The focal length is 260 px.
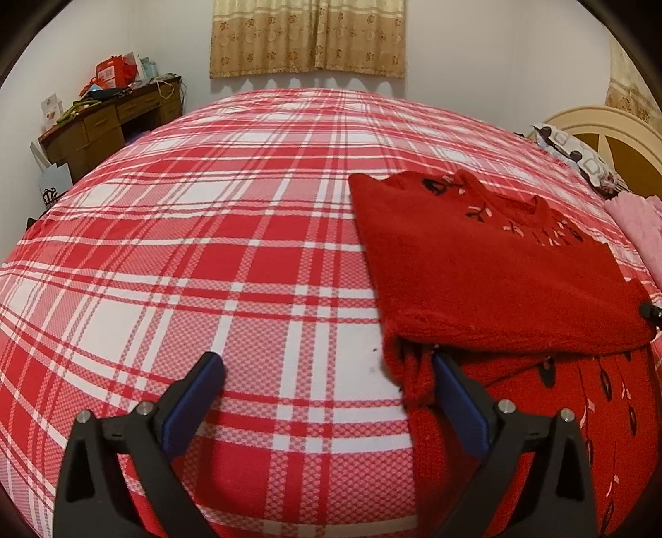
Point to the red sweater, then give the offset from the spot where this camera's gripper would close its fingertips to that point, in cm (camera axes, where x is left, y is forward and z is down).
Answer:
(488,264), offset (-10.3, 0.3, -4.6)

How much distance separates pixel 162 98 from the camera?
1247 mm

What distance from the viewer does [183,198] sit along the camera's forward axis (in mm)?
215

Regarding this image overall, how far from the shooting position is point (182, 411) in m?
0.070

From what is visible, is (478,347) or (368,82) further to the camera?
(368,82)

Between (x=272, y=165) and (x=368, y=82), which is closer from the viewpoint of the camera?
(x=272, y=165)

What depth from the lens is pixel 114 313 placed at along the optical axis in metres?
0.122

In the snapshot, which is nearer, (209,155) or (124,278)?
(124,278)

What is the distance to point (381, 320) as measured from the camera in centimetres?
12.5

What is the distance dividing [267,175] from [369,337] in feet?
0.662

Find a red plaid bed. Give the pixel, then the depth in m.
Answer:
[207,257], 0.161 m

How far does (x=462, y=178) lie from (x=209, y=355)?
0.290m

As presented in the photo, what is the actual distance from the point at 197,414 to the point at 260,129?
0.424 meters

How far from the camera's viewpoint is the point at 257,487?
75mm

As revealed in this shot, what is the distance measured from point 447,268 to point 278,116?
0.481m

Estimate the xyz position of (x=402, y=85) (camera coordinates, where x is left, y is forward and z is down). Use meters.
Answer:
(-0.609, 1.444, -1.516)

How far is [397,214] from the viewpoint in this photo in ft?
0.563

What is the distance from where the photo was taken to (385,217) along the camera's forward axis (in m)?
0.167

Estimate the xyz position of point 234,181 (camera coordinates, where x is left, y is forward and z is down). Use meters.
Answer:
(0.092, 0.236, -0.104)
